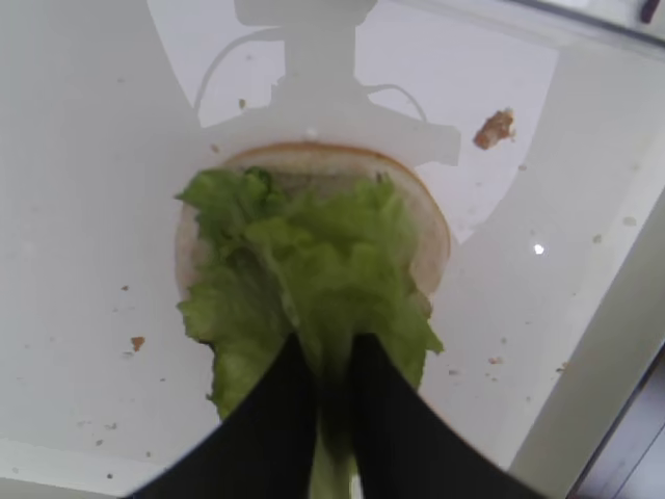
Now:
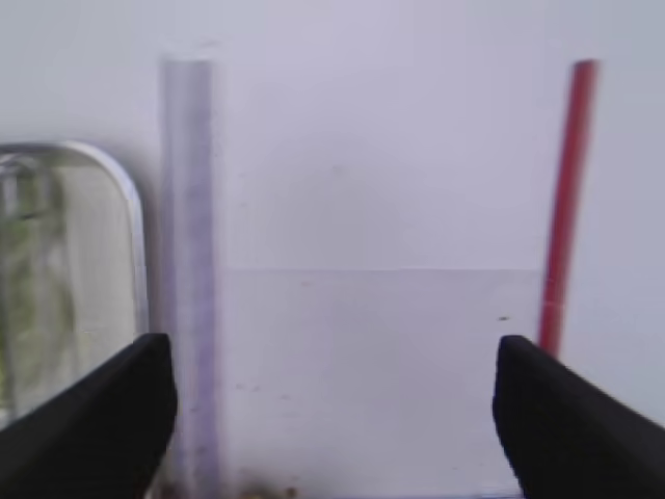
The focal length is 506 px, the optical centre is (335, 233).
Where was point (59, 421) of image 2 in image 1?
on the gripper
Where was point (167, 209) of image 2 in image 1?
out of view
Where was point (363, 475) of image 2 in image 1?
out of view
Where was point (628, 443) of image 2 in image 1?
on the gripper
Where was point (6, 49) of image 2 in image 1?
out of view
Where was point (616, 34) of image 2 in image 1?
out of view
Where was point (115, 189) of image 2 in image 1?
out of view
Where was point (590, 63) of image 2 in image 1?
out of view
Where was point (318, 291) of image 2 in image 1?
out of view
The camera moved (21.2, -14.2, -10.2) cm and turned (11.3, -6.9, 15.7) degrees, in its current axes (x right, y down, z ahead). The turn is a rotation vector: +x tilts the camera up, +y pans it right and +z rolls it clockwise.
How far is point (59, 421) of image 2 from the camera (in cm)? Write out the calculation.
In image 1: it moves with the camera, so can't triangulate
Depth ≈ 8.0 cm
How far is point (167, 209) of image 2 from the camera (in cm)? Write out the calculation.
In image 1: out of view, so can't triangulate
Depth ≈ 23.1 cm
